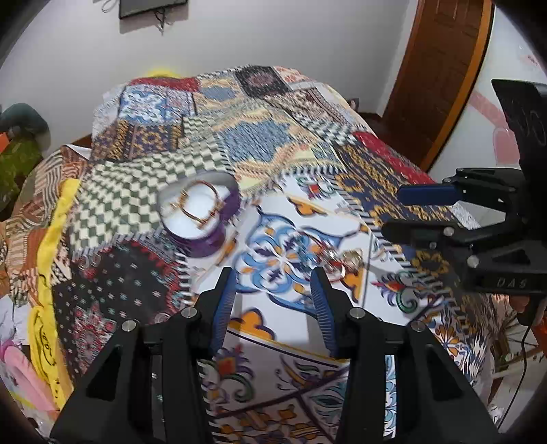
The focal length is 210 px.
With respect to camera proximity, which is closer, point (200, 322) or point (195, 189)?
point (200, 322)

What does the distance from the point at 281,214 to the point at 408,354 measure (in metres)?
0.170

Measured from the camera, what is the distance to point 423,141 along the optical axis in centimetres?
142.3

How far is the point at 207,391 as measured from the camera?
0.104 m

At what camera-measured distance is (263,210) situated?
0.223 meters

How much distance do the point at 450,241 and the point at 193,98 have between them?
0.655 meters

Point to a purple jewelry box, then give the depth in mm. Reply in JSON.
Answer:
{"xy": [201, 212], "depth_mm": 215}

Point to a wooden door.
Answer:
(441, 68)

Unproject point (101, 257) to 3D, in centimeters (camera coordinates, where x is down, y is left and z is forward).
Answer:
(4.6, 21.7, 19.4)

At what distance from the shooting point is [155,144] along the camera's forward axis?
366 mm

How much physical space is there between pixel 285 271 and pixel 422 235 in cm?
10.8

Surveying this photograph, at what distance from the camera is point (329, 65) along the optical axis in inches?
51.34

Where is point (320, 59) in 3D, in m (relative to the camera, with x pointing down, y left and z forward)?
(-1.233, -0.351, 1.236)

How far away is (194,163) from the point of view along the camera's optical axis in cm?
29.2

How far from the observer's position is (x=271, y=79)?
62.1 cm

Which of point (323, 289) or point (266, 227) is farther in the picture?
point (266, 227)

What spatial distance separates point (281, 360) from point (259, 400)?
0.032 metres

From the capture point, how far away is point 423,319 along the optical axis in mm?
112

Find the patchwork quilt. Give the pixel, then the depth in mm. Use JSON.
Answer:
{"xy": [266, 143], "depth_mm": 329}

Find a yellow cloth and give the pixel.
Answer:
(44,279)
